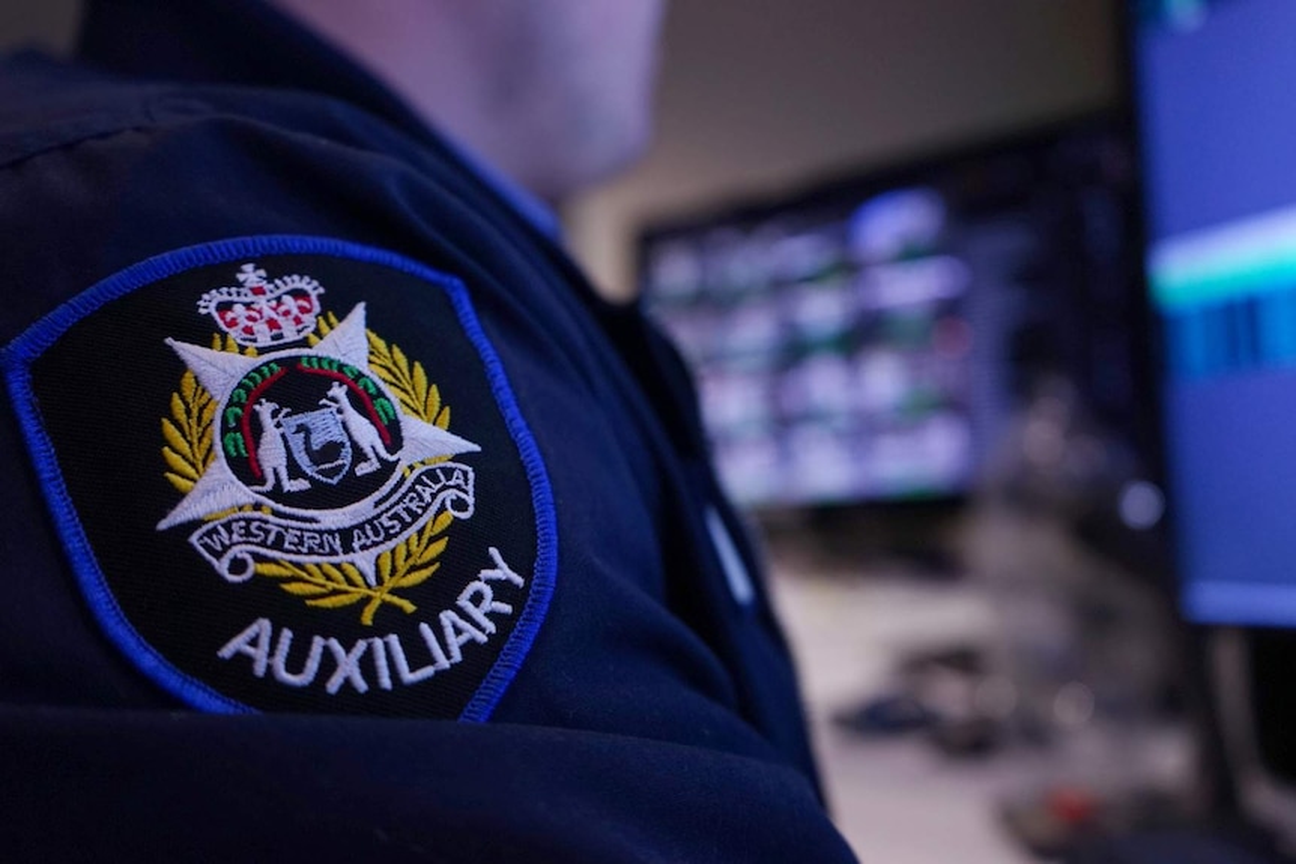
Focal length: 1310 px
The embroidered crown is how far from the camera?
0.218 meters
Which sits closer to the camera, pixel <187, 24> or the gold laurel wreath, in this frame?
The gold laurel wreath
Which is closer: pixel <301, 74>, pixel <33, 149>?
Pixel <33, 149>
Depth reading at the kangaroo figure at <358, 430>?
0.214 meters
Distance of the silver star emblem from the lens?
0.213 meters
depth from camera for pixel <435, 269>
0.245 meters
